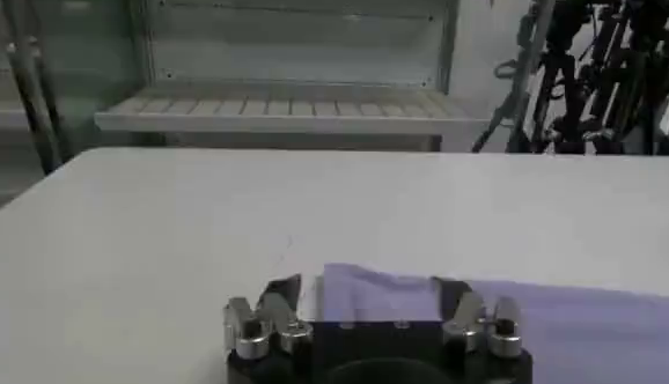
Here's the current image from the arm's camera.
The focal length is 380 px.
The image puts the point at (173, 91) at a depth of one thousand thirty-six millimetres.
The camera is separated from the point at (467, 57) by one thousand two hundred seventeen millimetres.
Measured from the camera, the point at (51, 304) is two hundred fifty millimetres away.
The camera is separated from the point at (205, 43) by one thousand one hundred twenty-nine millimetres.
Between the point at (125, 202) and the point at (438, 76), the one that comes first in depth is the point at (125, 202).
